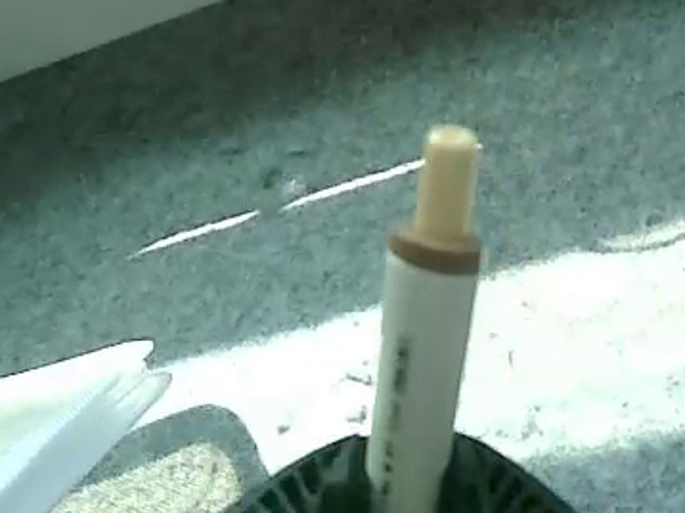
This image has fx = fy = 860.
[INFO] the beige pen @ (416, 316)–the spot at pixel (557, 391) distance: 215 mm
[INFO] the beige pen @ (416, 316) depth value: 110 mm
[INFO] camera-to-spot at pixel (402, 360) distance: 112 mm
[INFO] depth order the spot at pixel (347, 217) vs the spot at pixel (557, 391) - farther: The spot at pixel (347, 217)
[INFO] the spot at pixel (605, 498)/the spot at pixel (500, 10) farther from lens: The spot at pixel (500, 10)
